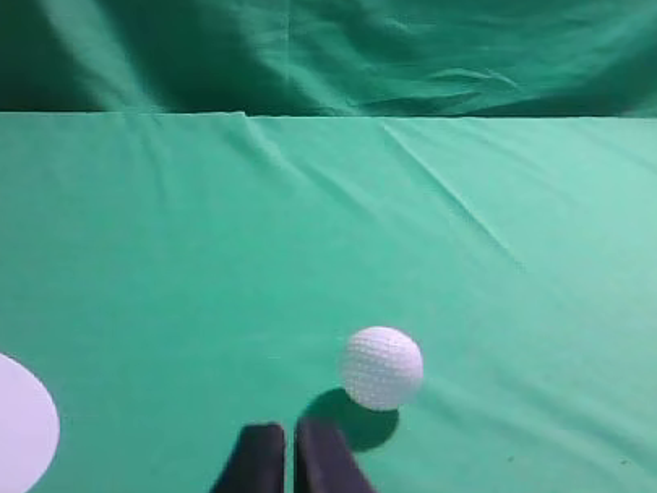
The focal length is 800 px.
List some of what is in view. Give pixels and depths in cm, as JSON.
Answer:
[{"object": "ball", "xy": [383, 367], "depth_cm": 36.8}]

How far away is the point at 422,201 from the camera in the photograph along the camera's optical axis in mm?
618

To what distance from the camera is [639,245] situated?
594 mm

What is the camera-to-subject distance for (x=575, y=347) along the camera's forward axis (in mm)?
462

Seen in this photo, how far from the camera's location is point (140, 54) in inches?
28.53

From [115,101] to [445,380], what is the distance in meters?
0.452

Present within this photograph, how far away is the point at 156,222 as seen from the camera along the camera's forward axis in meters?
0.533

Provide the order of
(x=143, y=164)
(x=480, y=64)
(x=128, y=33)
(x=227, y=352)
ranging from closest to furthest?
1. (x=227, y=352)
2. (x=143, y=164)
3. (x=128, y=33)
4. (x=480, y=64)

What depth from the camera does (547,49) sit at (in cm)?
84.4

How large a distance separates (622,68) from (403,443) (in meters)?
0.639

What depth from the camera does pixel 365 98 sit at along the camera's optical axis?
0.816 metres

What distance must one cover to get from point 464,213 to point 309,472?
20.63 inches

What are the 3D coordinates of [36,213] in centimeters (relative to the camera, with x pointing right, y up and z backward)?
(-19.4, 2.2, -52.3)

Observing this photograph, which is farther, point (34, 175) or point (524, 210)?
point (524, 210)

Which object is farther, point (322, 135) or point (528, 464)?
point (322, 135)

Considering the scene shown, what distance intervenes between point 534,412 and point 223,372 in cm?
15.7

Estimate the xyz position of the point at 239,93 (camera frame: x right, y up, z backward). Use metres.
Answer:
(-0.086, 0.148, -0.772)

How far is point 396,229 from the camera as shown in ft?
1.871
